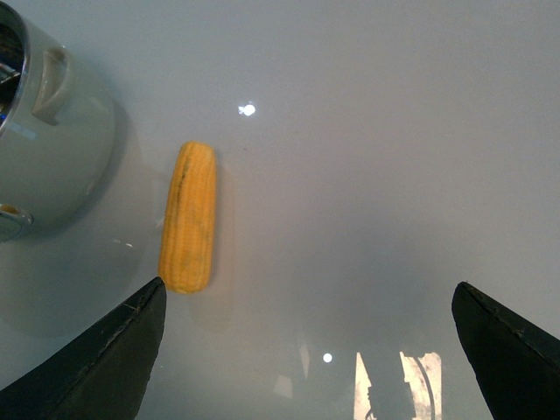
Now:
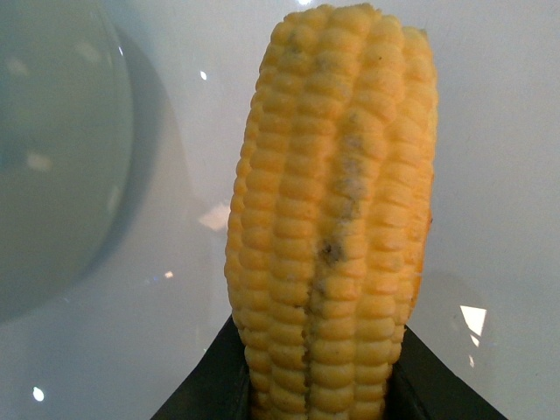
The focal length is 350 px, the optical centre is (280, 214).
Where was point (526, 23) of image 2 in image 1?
[275, 67]
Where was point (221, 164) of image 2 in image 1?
[154, 134]
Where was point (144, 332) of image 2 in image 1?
[111, 223]
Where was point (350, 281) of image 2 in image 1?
moved
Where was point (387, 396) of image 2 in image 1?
on the gripper
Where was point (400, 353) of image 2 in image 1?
on the gripper
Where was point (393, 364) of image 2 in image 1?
on the gripper
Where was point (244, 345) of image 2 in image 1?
on the gripper
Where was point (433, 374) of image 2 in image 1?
on the gripper
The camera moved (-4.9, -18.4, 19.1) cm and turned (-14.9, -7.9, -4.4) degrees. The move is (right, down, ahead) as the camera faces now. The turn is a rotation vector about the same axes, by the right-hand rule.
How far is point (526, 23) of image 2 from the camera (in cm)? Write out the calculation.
Same point in image 1: (275, 67)
Lens distortion: small
Corrected for the turn = (275, 67) rotated by (14.9, 7.9, 4.4) degrees = (344, -57)
Shift in x = 344 - 526 = -182 px
Pixels from centre = 344 - 280 = 64 px
Depth = (focal length * move right - pixels from centre * move ahead) / shift = (350 * (-4.9) - 64 * 19.1) / (-182) = (-1715 - 1222.4) / (-182) = -2937.4 / (-182) = 16.1 cm
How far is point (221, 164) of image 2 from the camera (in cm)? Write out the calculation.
Same point in image 1: (154, 134)
Lens distortion: small
Corrected for the turn = (154, 134) rotated by (14.9, 7.9, 4.4) degrees = (207, 27)
Shift in y = 27 - 164 = -137 px
Pixels from centre = 27 - 214 = -187 px
Depth = (focal length * move down - pixels from centre * move ahead) / shift = (350 * (-18.4) - (-187) * 19.1) / (-137) = (-6440 - (-3571.7)) / (-137) = -2868.3 / (-137) = 20.9 cm
